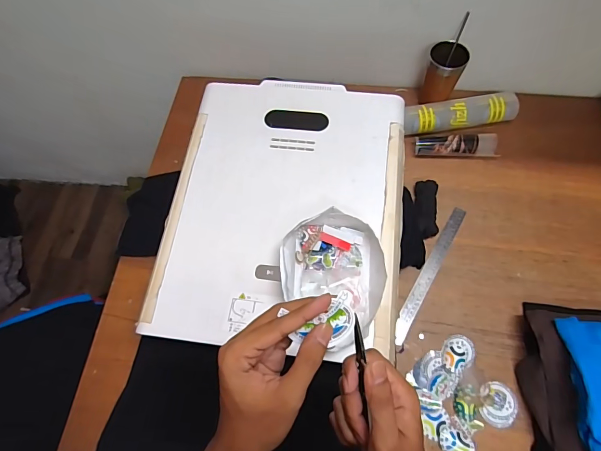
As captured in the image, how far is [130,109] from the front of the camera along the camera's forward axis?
1738 mm

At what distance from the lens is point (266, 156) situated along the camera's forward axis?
669 mm

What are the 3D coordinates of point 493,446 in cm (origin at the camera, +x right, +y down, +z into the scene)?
(33.6, 38.6, 63.1)

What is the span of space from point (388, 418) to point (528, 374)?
19.35 inches

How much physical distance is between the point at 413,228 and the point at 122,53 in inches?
61.60

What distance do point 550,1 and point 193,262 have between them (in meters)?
0.860

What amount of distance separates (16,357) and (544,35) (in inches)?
57.86

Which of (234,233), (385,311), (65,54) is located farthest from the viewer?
(65,54)

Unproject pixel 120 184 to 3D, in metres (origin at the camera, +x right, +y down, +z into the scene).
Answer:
(-0.901, -0.206, 1.813)

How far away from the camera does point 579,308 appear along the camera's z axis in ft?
2.296

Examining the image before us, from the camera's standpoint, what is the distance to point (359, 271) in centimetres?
57.5

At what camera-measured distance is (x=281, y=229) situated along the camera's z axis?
0.613m

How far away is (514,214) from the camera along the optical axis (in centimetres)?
78.8

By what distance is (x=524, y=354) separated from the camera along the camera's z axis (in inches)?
26.50

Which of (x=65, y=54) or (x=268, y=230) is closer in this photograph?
(x=268, y=230)

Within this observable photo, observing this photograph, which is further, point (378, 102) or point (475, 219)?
point (475, 219)

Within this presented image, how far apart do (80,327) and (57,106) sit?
1.083 metres

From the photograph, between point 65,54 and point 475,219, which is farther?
point 65,54

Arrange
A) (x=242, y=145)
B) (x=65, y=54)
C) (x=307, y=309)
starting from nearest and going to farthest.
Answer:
(x=307, y=309) → (x=242, y=145) → (x=65, y=54)

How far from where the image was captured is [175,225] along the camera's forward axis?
63.1 cm

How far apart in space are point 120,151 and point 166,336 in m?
1.495

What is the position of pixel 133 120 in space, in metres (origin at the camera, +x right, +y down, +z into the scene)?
(-0.813, -0.509, 1.758)

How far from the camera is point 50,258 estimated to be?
5.429 feet
